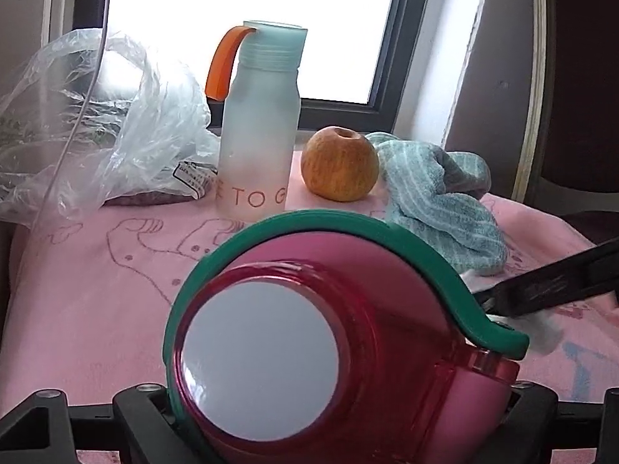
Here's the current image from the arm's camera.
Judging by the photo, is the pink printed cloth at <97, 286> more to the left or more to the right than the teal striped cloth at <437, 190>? left
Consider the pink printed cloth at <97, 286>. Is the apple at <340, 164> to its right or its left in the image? right
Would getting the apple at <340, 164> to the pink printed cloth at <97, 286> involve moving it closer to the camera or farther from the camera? closer
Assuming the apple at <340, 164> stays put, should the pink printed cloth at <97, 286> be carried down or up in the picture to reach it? up
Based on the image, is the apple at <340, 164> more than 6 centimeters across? yes
